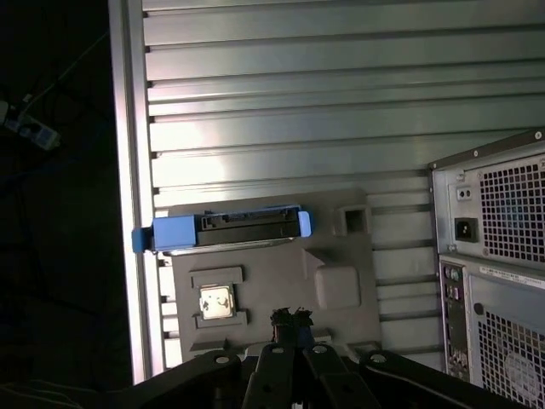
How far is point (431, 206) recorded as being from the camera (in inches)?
14.86

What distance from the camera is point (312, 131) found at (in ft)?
1.24

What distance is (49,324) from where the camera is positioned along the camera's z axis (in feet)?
3.81

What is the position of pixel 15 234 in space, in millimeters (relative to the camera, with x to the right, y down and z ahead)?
(-889, 91, 1155)

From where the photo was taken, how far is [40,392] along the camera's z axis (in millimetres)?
1163

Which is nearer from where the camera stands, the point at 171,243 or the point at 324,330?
the point at 171,243

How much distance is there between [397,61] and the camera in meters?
0.38

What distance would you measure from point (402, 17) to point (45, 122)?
1.24 m

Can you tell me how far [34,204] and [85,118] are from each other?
0.35 meters

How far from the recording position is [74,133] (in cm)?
117.7

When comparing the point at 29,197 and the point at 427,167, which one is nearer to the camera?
the point at 427,167

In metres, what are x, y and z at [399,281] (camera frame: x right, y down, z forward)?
(0.143, 0.082, 0.377)

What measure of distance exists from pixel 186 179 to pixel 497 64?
1.244 feet

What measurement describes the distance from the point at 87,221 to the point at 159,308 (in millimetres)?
960

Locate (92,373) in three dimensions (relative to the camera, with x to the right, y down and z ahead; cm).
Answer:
(-63.1, 57.9, 117.0)

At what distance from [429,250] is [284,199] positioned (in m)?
0.17

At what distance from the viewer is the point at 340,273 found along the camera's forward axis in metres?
0.23

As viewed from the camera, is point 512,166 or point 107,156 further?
point 107,156

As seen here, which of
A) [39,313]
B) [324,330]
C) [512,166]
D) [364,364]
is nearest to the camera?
[364,364]

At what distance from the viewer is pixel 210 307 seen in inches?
13.80

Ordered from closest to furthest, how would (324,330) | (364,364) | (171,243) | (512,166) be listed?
1. (364,364)
2. (171,243)
3. (512,166)
4. (324,330)

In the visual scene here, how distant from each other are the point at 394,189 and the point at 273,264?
15.9cm

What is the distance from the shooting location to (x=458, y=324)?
335 mm
